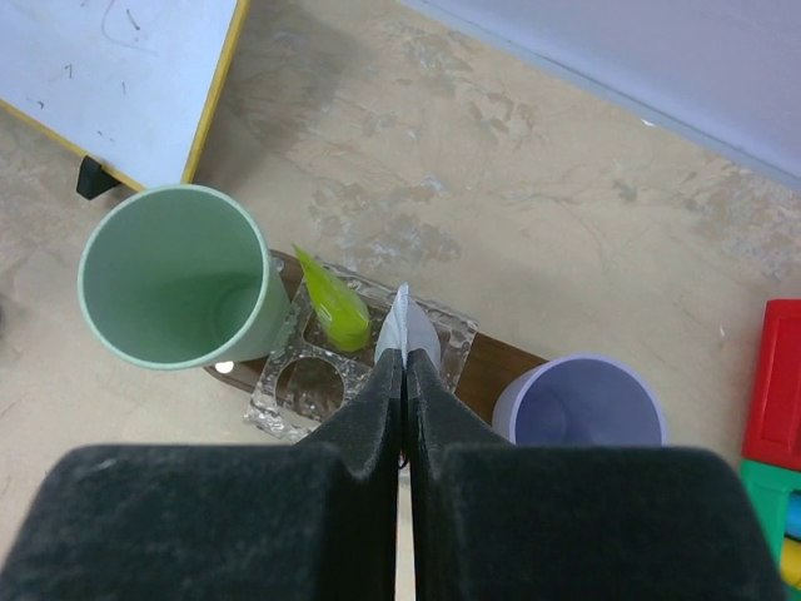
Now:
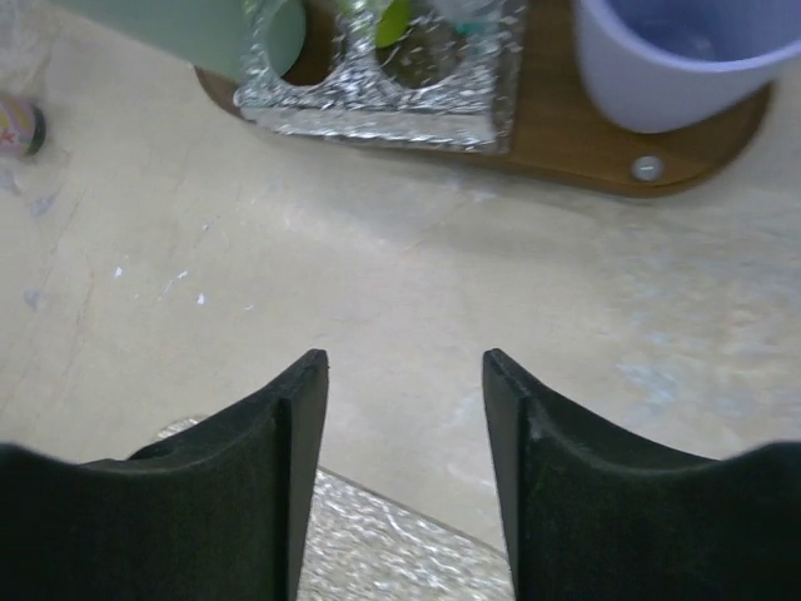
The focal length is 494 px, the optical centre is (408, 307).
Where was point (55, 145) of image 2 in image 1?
[5, 343]
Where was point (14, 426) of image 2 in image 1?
out of view
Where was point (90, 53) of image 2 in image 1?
[72, 270]
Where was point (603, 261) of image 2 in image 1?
hidden
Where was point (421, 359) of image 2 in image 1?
out of view
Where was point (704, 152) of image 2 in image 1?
hidden
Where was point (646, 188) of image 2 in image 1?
hidden
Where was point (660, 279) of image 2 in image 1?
hidden
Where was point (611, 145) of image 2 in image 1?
hidden
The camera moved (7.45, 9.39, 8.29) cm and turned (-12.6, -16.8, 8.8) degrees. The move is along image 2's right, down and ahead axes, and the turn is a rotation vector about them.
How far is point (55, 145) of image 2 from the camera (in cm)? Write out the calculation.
In image 1: (5, 343)
Lens distortion: small
With the camera's turn undone = (5, 343) rotated by (12.6, 16.8, -8.8) degrees = (205, 278)
Shift in x = 205 - 55 = 150 px
Pixels from centre = 205 - 408 = -203 px
Depth = (focal length * move right - pixels from centre * move ahead) / shift = (494 * 7.45 - (-203) * 8.29) / 150 = (3680.3 - (-1682.87)) / 150 = 5363.17 / 150 = 35.8 cm
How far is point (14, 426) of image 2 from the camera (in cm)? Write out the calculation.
In image 1: out of view, so can't triangulate
Depth by eye: about 38.1 cm
